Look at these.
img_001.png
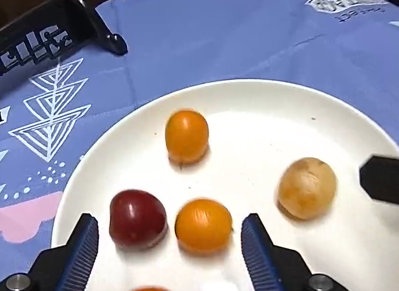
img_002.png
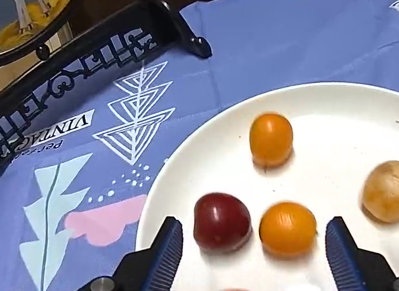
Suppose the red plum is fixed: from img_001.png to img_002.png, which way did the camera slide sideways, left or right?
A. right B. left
B.
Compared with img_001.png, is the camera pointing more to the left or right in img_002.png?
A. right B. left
B.
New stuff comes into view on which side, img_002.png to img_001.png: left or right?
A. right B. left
A.
